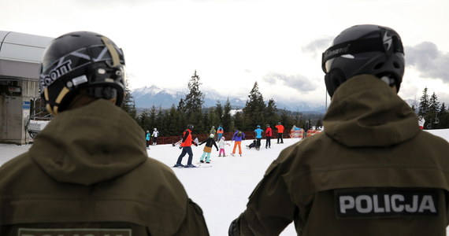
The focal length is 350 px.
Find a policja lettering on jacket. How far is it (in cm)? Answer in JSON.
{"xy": [385, 203], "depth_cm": 104.7}
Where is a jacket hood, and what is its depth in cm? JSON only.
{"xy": [89, 145], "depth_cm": 100.5}
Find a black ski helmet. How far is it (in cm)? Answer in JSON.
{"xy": [81, 70], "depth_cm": 108.3}
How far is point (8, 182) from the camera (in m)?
1.013
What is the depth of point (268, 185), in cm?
110.3
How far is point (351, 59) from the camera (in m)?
1.113
